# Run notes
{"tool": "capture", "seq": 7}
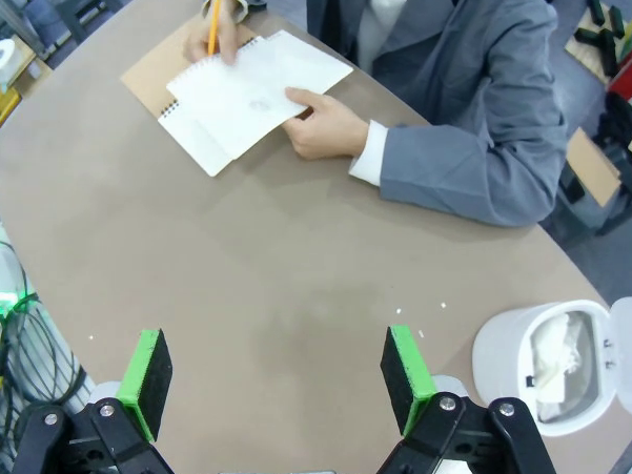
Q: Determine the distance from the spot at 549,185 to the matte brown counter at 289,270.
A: 34.2cm
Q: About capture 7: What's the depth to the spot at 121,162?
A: 52.0cm
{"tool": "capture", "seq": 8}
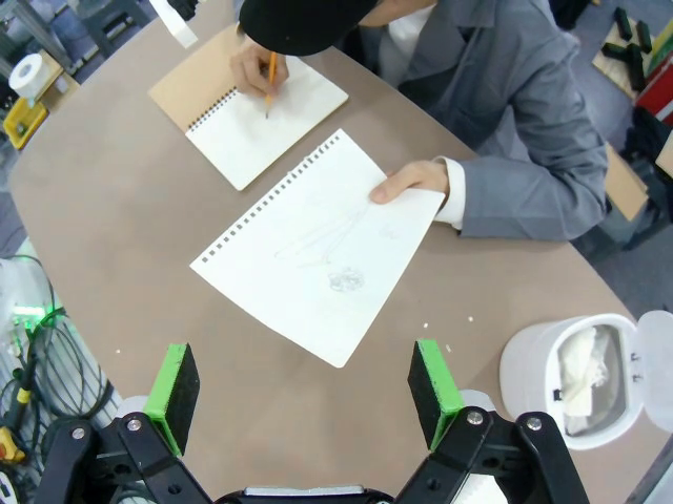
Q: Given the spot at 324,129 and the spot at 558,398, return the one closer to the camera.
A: The spot at 558,398
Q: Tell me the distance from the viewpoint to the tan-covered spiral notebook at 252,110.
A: 52.7cm
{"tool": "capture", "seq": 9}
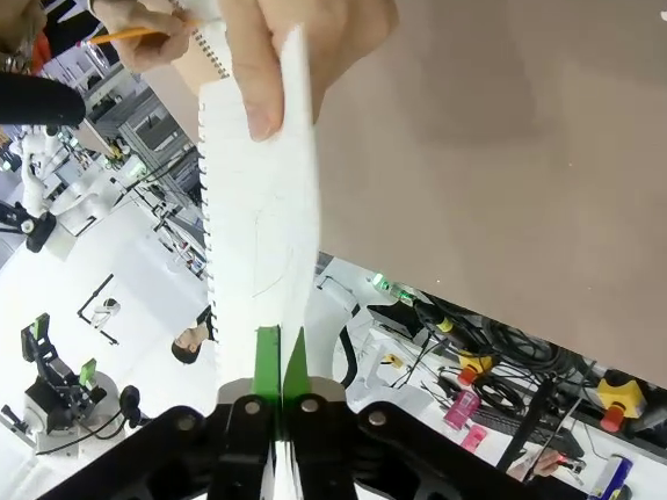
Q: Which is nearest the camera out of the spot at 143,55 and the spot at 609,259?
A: The spot at 609,259
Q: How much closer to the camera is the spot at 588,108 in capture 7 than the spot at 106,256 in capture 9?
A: 84.8cm
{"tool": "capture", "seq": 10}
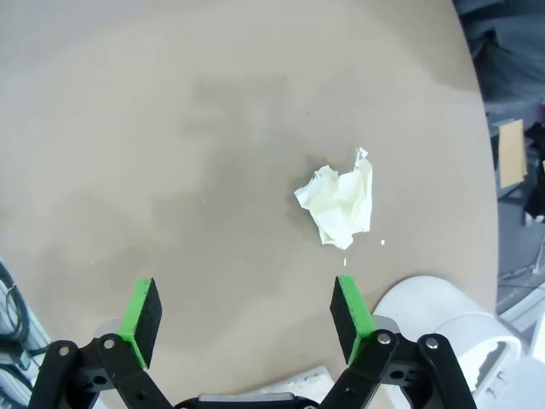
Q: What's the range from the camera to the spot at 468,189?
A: 31.3cm
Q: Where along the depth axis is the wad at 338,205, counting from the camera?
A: 28.2cm
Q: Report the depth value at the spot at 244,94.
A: 25.5cm
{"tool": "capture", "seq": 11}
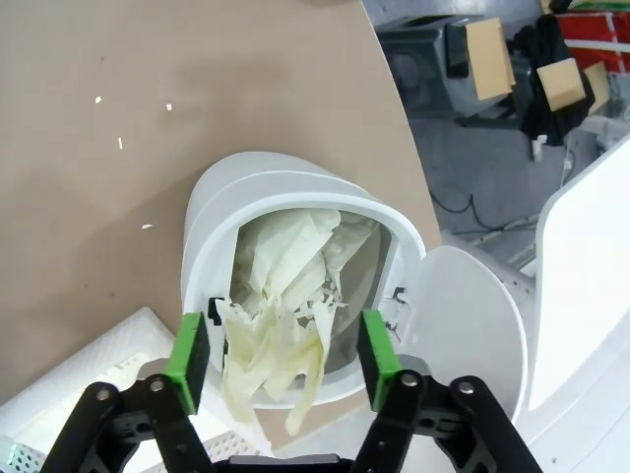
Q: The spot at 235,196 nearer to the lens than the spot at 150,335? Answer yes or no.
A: Yes
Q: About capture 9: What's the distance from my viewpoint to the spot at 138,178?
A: 201.7cm
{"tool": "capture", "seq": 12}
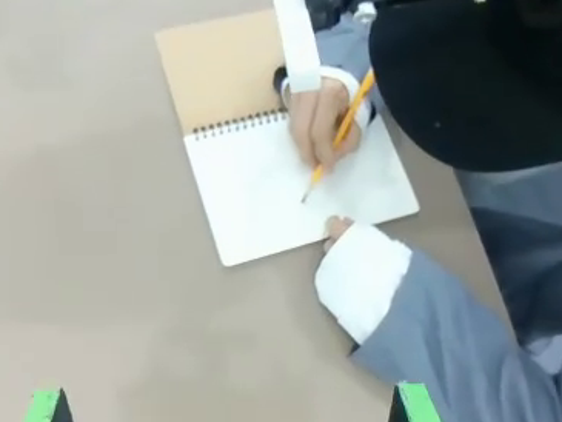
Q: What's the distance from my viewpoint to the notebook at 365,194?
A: 56.0cm
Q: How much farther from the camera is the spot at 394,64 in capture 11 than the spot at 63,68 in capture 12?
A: 38.2cm
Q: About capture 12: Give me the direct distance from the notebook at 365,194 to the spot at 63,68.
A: 35.2cm
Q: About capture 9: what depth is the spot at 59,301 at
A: 225.2cm
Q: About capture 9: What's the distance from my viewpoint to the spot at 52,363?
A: 46.1cm
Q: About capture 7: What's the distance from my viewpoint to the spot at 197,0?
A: 59.1cm
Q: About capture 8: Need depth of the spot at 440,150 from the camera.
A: 49.8cm
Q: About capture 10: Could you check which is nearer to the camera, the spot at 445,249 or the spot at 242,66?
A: The spot at 242,66
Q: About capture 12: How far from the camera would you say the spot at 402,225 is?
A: 55.8cm
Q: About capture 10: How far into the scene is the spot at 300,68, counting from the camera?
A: 25.5cm
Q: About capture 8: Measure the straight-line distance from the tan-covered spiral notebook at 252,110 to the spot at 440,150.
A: 27.6cm
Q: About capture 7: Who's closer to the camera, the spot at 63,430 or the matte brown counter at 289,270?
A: The spot at 63,430
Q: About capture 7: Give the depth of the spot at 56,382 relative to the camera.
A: 58.5cm
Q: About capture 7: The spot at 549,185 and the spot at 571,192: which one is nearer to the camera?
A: The spot at 549,185
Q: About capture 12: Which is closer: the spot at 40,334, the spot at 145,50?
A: The spot at 40,334
